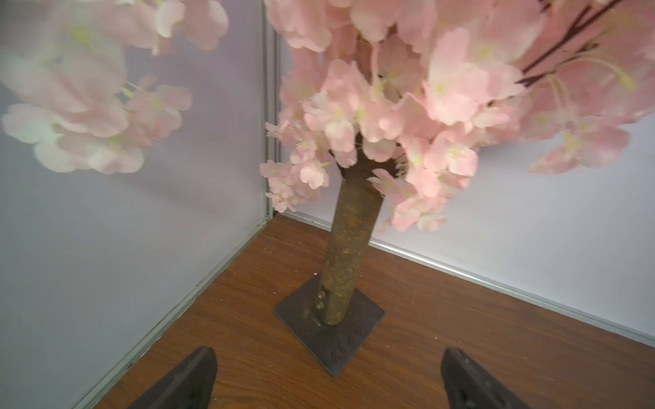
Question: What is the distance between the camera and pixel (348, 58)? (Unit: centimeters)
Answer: ~13.4 centimeters.

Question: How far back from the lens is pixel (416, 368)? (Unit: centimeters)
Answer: ~33.9 centimeters.

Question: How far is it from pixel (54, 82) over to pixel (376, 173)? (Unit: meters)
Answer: ~0.172 meters.

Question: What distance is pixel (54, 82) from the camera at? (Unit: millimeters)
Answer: ~93 millimeters.

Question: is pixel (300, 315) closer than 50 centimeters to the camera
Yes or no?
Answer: Yes.

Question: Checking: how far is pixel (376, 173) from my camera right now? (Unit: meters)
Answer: ~0.177 meters.

